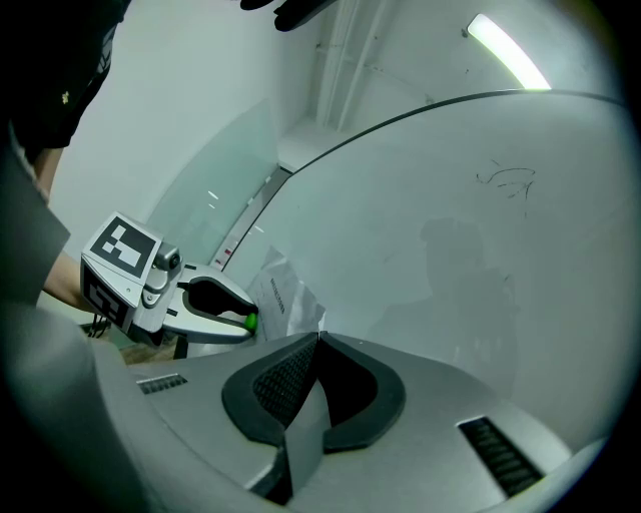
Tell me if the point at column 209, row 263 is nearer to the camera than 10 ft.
Yes.
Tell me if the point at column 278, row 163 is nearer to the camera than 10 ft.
Yes.
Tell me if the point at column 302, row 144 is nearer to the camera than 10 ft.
Yes.
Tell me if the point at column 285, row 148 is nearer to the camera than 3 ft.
No.
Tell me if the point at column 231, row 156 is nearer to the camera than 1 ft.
No.
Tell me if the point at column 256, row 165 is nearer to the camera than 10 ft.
Yes.
